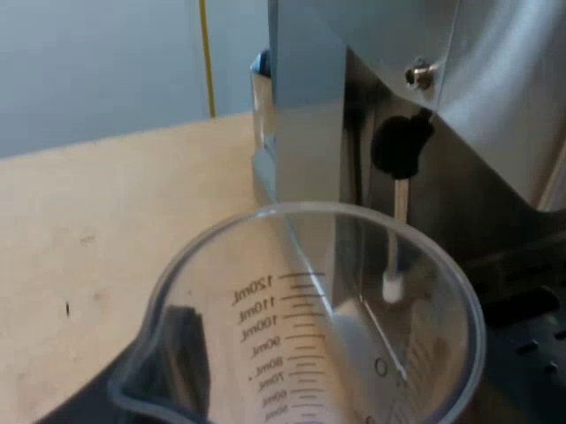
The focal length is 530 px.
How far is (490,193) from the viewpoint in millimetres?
316

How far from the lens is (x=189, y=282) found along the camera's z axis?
0.349 feet

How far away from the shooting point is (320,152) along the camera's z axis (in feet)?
0.987

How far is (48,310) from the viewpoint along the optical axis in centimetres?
40.9

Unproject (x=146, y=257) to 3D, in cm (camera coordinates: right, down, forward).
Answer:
(-11.9, 2.7, 44.6)

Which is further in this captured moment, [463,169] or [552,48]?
[463,169]

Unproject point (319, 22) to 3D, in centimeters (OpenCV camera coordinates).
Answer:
(1.4, -10.0, 26.5)

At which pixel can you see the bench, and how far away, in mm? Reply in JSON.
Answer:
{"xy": [79, 238], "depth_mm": 462}

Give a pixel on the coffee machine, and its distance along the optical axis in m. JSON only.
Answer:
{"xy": [495, 106], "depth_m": 0.155}

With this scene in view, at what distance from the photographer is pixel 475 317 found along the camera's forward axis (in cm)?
9.6

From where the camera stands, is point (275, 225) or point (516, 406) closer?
point (516, 406)

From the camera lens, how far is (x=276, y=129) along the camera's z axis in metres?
0.379

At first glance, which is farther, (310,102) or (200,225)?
(200,225)

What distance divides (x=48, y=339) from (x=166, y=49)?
2.447 feet

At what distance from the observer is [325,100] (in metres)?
0.278

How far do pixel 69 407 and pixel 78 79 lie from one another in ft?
3.362

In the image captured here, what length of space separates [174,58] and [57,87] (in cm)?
21.9

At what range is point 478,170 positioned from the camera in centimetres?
29.7

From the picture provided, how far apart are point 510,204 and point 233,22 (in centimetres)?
81.6
